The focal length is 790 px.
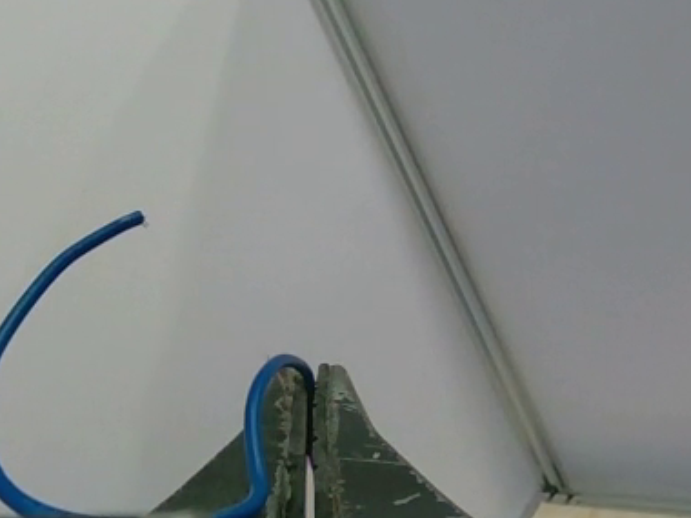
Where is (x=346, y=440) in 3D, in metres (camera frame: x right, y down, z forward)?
(0.000, 0.024, 0.102)

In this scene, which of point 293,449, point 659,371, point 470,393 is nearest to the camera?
point 293,449

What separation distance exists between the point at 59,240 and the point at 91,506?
252 millimetres

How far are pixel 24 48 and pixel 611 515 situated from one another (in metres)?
0.907

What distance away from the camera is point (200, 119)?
0.862 m

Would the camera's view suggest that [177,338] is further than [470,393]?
No

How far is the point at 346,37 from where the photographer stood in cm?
100.9

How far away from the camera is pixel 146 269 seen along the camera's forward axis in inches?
31.19

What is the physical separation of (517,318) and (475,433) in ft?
0.561

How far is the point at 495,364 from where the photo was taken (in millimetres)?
1131

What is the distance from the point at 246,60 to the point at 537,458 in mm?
712

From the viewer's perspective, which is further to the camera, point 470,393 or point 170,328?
point 470,393

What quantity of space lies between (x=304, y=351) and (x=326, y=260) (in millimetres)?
116

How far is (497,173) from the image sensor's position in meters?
0.996

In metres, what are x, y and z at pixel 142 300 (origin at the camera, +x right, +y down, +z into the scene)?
(-0.205, 0.042, 0.783)

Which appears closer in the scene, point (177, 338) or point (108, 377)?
point (108, 377)

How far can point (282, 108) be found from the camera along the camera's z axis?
944mm

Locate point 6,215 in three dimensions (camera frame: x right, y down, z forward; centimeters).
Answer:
(-31.0, -4.0, 70.5)

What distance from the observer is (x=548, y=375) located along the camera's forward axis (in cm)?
111.0

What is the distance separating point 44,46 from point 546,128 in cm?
55.5

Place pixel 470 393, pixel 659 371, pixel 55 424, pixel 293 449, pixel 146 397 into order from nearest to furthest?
1. pixel 293 449
2. pixel 55 424
3. pixel 146 397
4. pixel 659 371
5. pixel 470 393

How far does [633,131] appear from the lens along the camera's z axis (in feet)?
2.838

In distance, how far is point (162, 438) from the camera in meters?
0.776
